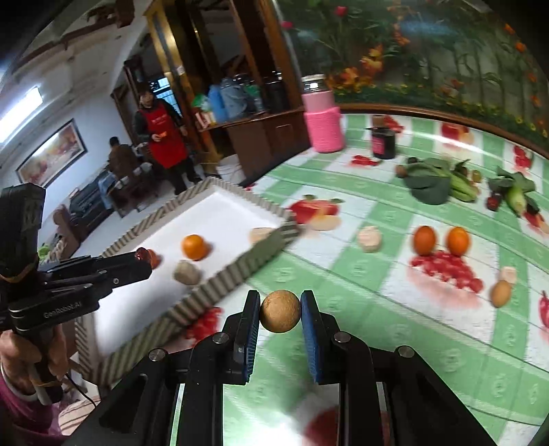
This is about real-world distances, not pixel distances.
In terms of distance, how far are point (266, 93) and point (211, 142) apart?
34.45 inches

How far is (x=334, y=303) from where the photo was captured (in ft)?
0.621

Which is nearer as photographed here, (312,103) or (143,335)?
(143,335)

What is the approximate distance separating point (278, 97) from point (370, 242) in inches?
54.52

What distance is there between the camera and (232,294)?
0.742 ft

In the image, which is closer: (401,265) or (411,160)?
(401,265)

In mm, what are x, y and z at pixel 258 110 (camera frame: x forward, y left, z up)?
(1389, 138, 1026)

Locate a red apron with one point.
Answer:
[164,142]

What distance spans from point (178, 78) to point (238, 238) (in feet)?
7.193

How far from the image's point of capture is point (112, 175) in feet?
8.292

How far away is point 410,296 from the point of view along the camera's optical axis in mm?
167

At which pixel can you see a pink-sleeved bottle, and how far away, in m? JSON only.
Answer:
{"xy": [324, 116], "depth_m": 0.385}

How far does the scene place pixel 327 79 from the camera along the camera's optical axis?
1.015 metres

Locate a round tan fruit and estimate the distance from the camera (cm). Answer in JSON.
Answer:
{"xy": [280, 310], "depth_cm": 10.7}

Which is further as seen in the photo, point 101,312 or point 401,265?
point 101,312

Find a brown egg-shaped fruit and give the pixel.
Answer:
(500, 293)

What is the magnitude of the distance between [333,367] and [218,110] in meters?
1.869

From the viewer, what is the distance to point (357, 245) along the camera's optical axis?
0.762 ft

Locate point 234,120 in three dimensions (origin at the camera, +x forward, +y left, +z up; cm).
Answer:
(140.1, 31.6, 94.1)

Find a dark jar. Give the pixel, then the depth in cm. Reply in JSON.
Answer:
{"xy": [384, 142], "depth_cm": 34.8}

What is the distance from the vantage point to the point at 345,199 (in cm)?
30.2

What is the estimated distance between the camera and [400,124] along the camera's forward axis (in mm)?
407
